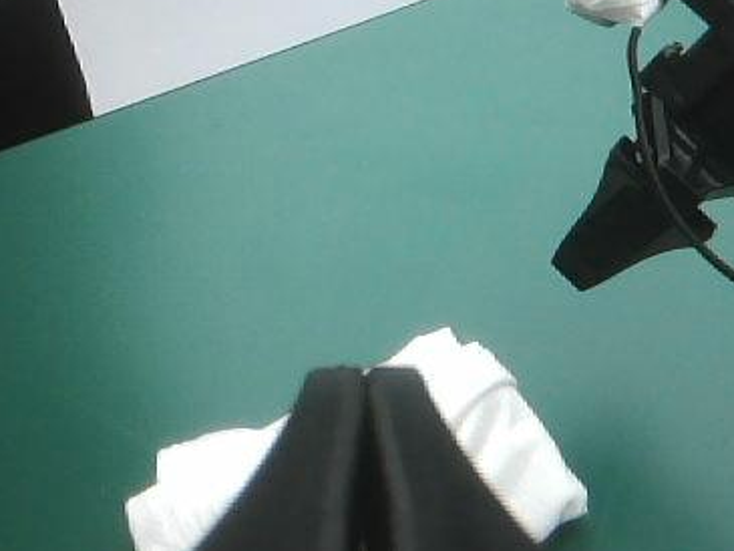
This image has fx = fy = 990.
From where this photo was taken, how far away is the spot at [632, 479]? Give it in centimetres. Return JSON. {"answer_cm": 57.1}
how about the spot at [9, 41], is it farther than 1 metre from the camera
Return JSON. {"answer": false}
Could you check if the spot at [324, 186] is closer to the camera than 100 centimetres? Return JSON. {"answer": true}
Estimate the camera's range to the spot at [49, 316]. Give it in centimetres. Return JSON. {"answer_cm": 65.3}
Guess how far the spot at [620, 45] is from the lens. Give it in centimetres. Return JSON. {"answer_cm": 78.6}
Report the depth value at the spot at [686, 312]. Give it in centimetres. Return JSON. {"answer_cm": 63.5}
